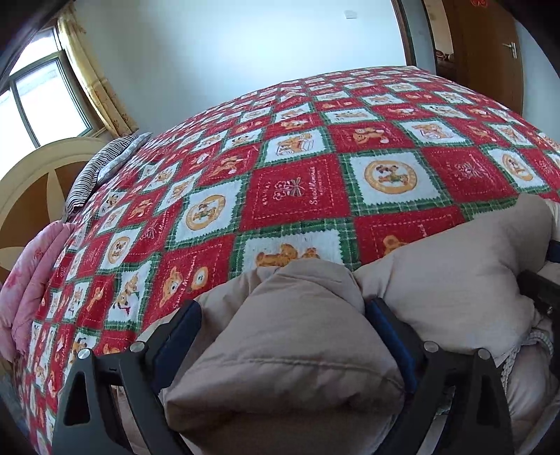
<question>Find the distance between the surface at (172, 122) and the camera. Use mm.</question>
<answer>1663 mm</answer>
<question>Find the depth of the surface at (419, 97). Use mm.</question>
<answer>311 mm</answer>
<question>distance from camera to the surface at (104, 198), in mm?</question>
<answer>525 mm</answer>
<question>The surface at (163, 247): how much farther than the surface at (187, 338), in mm?</question>
<answer>127 mm</answer>
